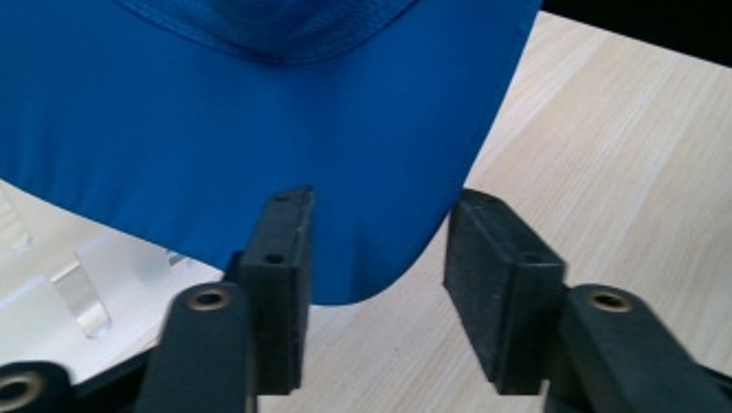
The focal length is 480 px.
the spot at pixel [653, 170] distance from lens: 28.9 cm
more remote of the spot at pixel [631, 152] and the spot at pixel [631, 58]: The spot at pixel [631, 58]
the spot at pixel [143, 115] depth value: 14.9 cm
the spot at pixel [231, 71] distance from the spot at pixel [381, 403]: 13.7 cm
